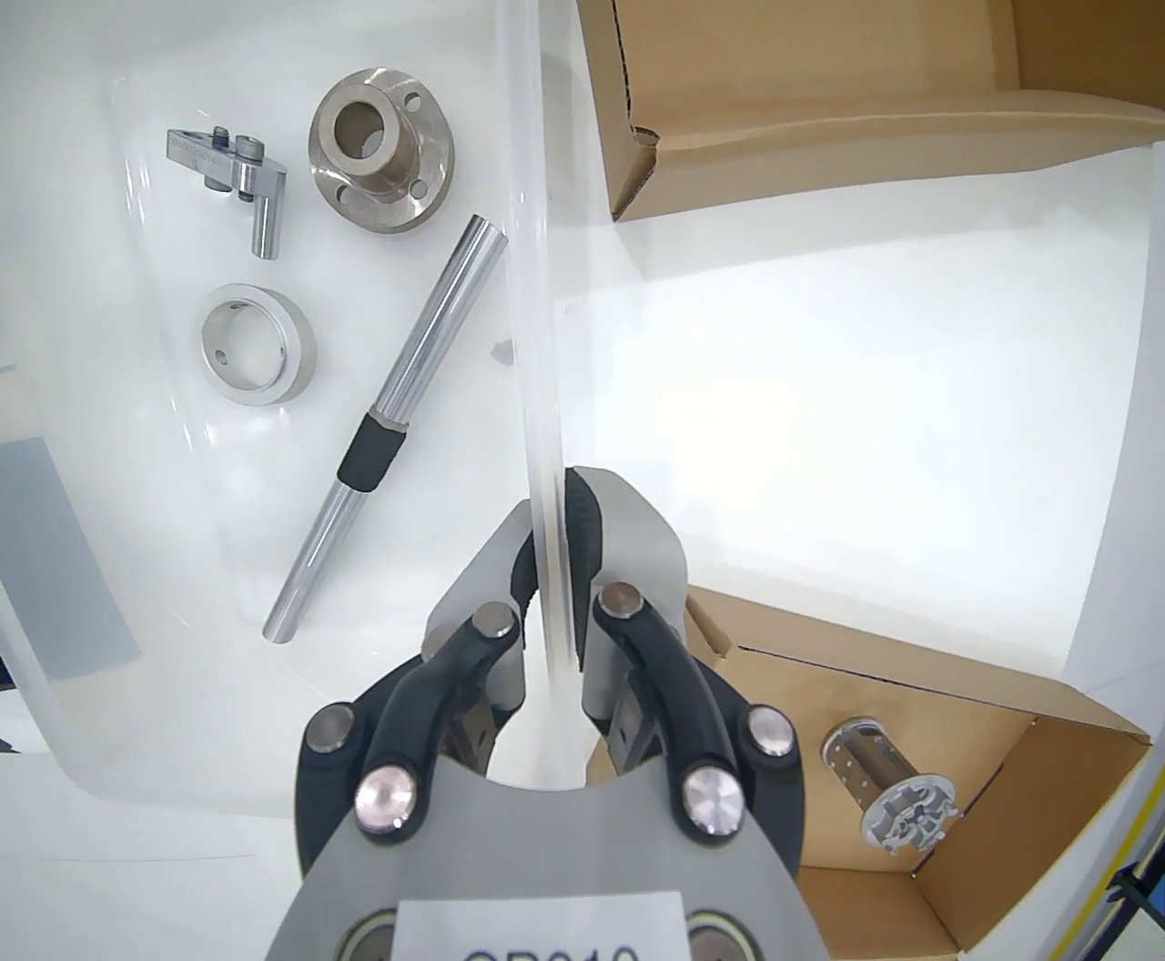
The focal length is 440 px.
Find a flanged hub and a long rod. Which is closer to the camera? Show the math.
Flanged hub: pixel (382, 151), depth ≈ 15.9 cm
Long rod: pixel (401, 400), depth ≈ 19.4 cm
Compare the depths: 15.9 < 19.4
Closer: flanged hub
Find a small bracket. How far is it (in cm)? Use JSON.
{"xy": [238, 170], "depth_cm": 16.4}
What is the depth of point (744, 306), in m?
0.20
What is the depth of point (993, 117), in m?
0.12
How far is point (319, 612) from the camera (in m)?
0.24
